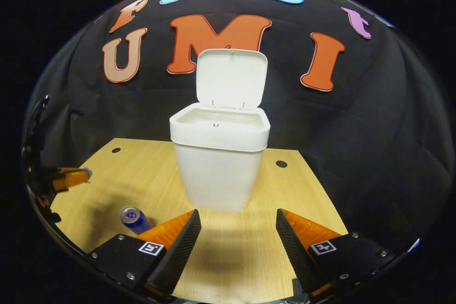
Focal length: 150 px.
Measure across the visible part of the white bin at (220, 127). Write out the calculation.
True size ~ 17.2 cm
Opposite edges: (170, 130), (269, 130)
Apparent size = 269 - 170 = 99 px
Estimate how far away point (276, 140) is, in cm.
66.0
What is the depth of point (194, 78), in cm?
44.6
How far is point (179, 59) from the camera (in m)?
0.384
